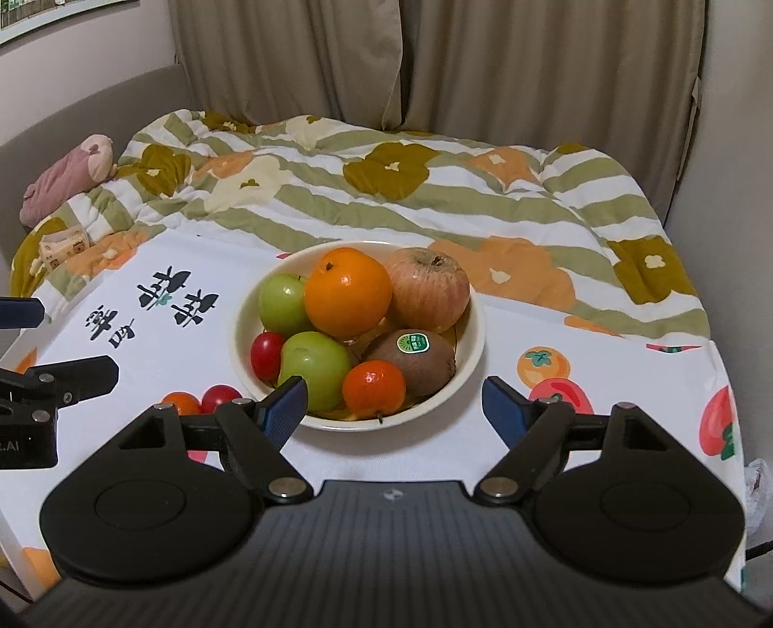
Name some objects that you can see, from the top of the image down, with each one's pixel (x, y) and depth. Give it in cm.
beige curtain: [254, 61]; 123.4 cm
beige curtain: [616, 78]; 86.9 cm
floral quilt: [565, 229]; 68.3 cm
red apple: [431, 290]; 25.3 cm
orange fruit: [348, 293]; 22.6 cm
green apple: [282, 311]; 26.0 cm
white bowl: [470, 330]; 27.4 cm
cherry tomato: [265, 354]; 24.5 cm
brown kiwi: [426, 360]; 23.2 cm
green apple: [324, 363]; 21.9 cm
orange fruit: [538, 364]; 27.8 cm
orange fruit: [372, 389]; 20.5 cm
cherry tomato: [216, 395]; 22.8 cm
cherry tomato: [186, 404]; 21.9 cm

